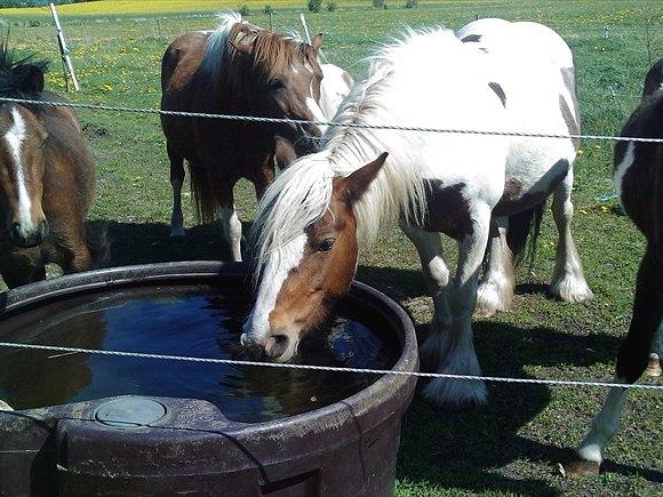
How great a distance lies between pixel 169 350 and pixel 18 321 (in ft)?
2.21

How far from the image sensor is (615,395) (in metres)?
3.50

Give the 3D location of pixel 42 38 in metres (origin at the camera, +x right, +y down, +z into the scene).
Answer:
(-8.43, -6.14, 22.05)

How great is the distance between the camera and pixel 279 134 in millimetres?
5103

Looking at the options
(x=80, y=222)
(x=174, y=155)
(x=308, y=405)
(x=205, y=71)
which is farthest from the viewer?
(x=174, y=155)

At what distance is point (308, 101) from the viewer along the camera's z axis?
495 cm

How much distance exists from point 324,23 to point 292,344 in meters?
28.5

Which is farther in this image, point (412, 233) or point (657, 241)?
point (412, 233)

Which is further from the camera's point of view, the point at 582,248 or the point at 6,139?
the point at 582,248

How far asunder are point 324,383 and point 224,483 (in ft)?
3.67

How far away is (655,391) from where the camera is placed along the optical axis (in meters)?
4.26

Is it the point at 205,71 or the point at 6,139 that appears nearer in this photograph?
the point at 6,139

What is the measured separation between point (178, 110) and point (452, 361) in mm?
3055

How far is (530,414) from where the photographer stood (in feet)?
13.3

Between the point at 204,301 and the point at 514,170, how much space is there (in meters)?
2.04

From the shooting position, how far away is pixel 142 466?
2084mm

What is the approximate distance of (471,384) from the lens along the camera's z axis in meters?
4.16

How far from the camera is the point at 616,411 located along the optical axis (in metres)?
3.51

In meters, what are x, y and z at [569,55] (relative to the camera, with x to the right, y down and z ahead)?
(1.76, -1.43, 5.61)

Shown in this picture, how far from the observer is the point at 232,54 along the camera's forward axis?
5.39 meters

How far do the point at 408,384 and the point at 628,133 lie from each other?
2.13 meters

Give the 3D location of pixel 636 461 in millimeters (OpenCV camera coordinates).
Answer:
(1461, 1020, 3644)

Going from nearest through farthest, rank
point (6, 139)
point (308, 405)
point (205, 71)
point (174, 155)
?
point (308, 405)
point (6, 139)
point (205, 71)
point (174, 155)
